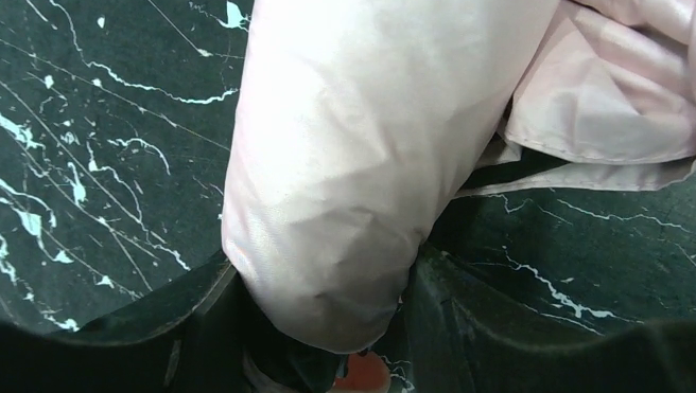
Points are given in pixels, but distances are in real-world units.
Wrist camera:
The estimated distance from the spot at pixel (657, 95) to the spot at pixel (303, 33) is 7 cm.
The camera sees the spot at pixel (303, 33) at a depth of 10 cm.
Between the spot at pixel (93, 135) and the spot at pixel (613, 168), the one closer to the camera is the spot at pixel (613, 168).
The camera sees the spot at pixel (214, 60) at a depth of 17 cm.
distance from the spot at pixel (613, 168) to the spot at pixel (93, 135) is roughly 21 cm
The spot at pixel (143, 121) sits 20 cm from the camera.
